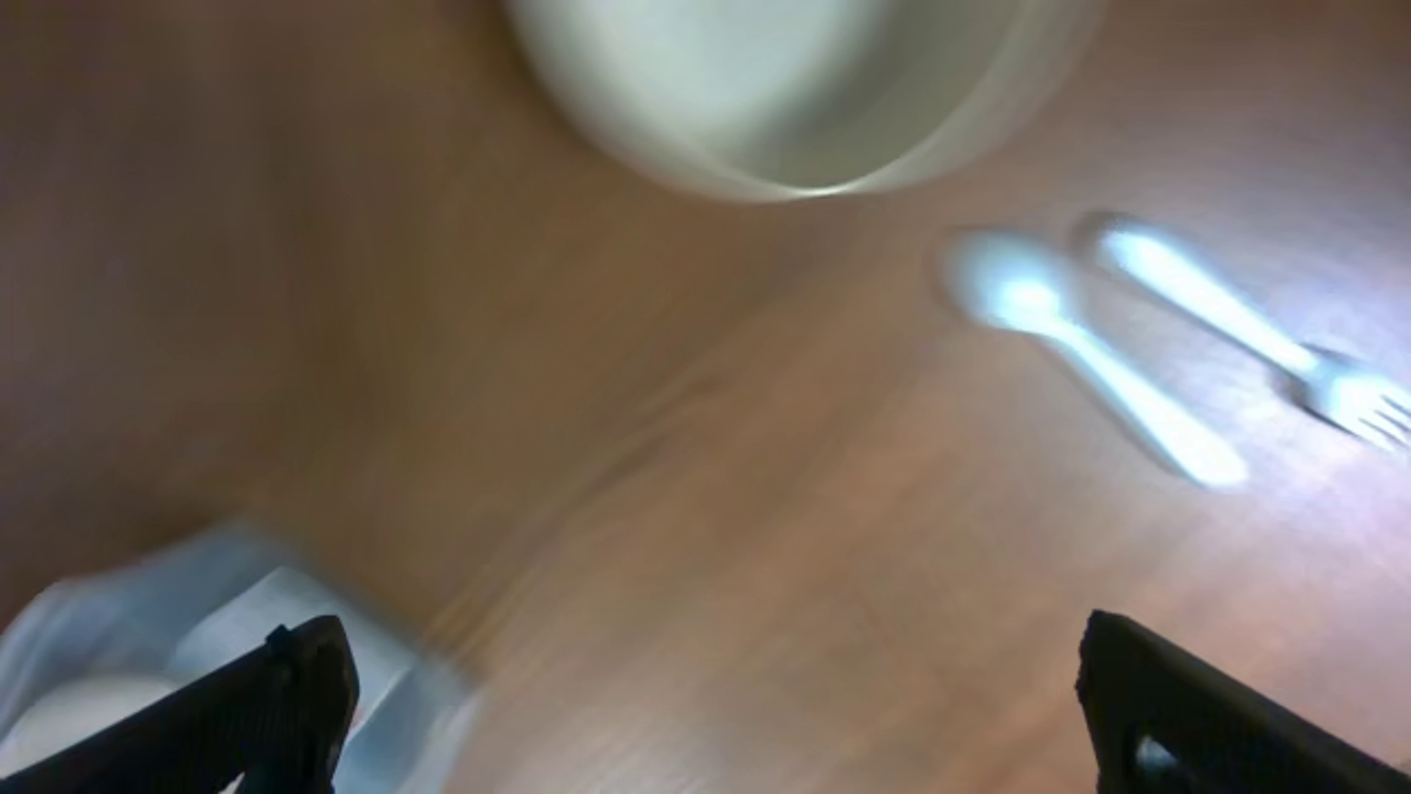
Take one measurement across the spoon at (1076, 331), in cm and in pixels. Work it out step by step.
Physical size ≈ 16.0 cm
Edge pixels: (959, 242), (1243, 459)
Apparent size = √((1243 - 959)² + (459 - 242)²) = 357 px
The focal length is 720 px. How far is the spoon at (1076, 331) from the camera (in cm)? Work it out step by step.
Depth = focal length × physical size / apparent size = 720 × 16.0 / 357 = 32.3 cm
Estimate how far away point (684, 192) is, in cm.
30.3
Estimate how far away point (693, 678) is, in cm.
36.9
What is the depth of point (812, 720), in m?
0.368
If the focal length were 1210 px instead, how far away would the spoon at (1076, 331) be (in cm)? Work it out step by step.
Depth = focal length × physical size / apparent size = 1210 × 16.0 / 357 = 54.2 cm
